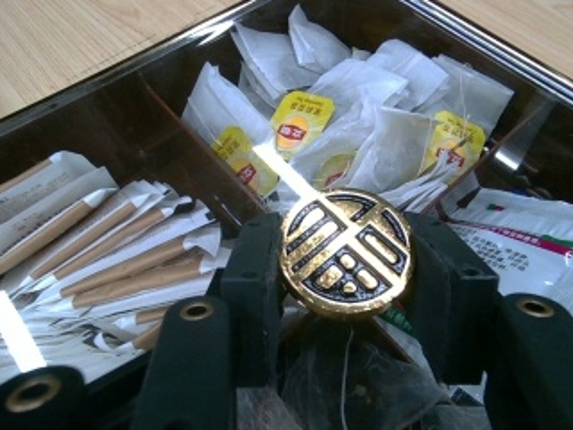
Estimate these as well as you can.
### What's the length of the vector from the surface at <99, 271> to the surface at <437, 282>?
Approximately 0.115 m.

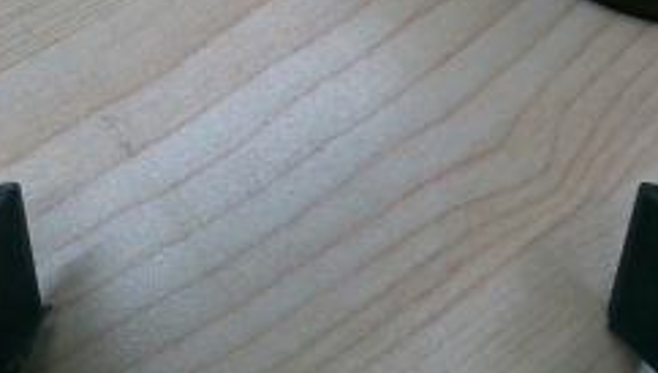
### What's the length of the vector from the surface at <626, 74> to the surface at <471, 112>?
Approximately 0.032 m.

